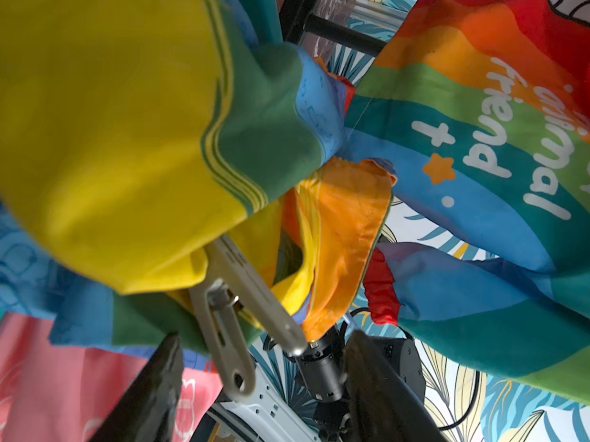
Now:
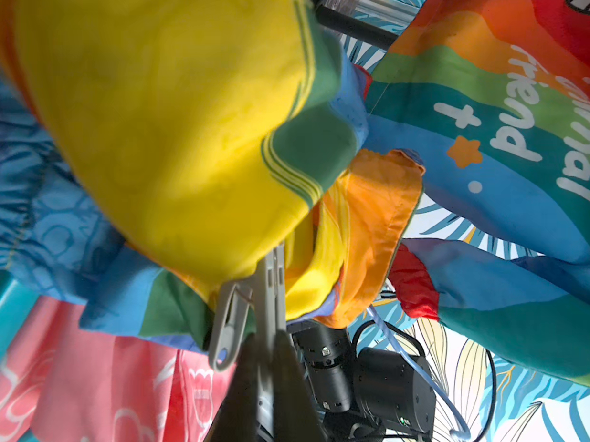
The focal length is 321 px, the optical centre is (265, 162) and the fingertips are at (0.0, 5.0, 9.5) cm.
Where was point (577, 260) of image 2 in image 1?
[538, 269]
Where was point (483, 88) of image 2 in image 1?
[460, 105]
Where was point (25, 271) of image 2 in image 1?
out of view
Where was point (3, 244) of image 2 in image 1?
out of view
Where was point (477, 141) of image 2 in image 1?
[450, 159]
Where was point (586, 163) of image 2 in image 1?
[554, 178]
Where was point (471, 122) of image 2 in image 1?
[446, 140]
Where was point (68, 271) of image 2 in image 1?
[33, 287]
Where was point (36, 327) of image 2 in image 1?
[4, 341]
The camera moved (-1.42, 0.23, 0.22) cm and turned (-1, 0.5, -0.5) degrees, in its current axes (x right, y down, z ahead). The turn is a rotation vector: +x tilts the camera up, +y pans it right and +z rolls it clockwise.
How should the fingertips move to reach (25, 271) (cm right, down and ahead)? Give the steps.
Same point in image 1: out of view, so can't triangulate
Estimated depth ~ 9.3 cm
Right of the camera ~ -7.0 cm
Down from the camera ~ 3.0 cm
Offset = (right, down, depth) - fingertips = (-7.0, 3.0, 9.3) - (0.0, 5.0, 9.5) = (-7.0, -2.0, -0.2) cm
Would closing now pinch that exact spot? no
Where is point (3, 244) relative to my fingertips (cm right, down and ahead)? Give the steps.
Same point in image 1: out of view, so can't triangulate
Estimated depth ~ 8.8 cm
Right of the camera = (x - centre x) * depth / focal length = (3 - 265) * 8.8 / 321 = -7.2 cm
Down from the camera = (y - centre y) * depth / focal length = (244 - 162) * 8.8 / 321 = 2.2 cm
Offset = (right, down, depth) - fingertips = (-7.2, 2.2, 8.8) - (0.0, 5.0, 9.5) = (-7.2, -2.8, -0.7) cm
Would closing now pinch that exact spot? no
